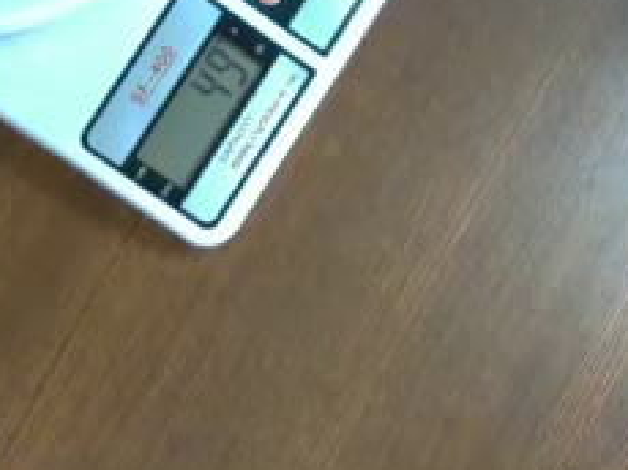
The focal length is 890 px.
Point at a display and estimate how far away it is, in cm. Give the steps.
Location: (225, 69)
Opposite edges: (159, 171), (242, 46)
Span in the image = √((242 - 159)² + (171 - 46)²) = 150 px
Actual span ≈ 5.3 cm
Distance from the camera = focal length · actual span / span in the image = 890 · 5.3 / 150 = 31.4 cm
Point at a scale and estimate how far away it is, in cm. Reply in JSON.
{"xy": [151, 39], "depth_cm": 30.5}
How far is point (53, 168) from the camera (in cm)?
32.4
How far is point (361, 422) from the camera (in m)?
0.32
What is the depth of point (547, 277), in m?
0.33
